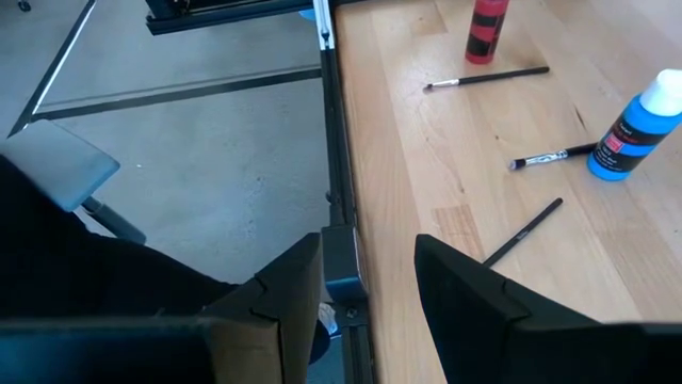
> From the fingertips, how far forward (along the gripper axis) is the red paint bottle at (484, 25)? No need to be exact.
32 cm
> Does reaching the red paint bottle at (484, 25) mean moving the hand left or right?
right
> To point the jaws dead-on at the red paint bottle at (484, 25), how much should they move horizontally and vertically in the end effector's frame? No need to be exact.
right: 15 cm and up: 9 cm
